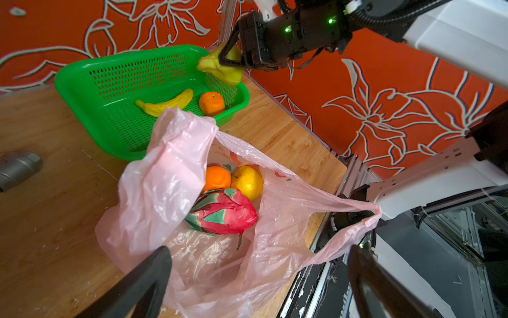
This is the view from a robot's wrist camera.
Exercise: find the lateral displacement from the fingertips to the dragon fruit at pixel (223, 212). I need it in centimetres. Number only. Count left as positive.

+6.4

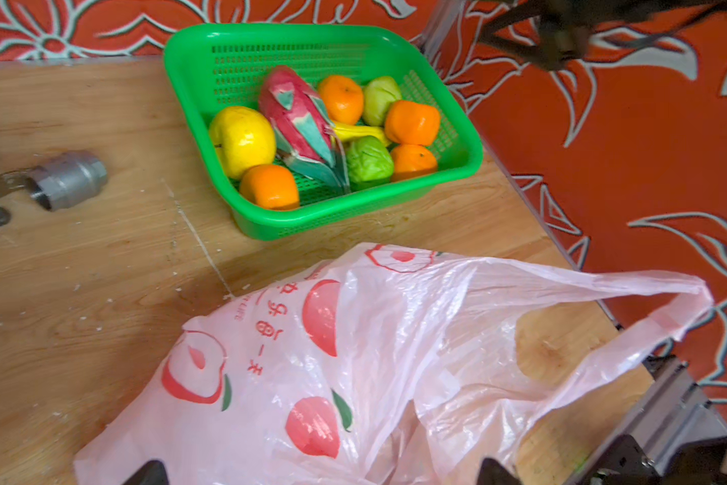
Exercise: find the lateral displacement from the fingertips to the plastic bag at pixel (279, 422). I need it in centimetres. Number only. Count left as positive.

+2.9

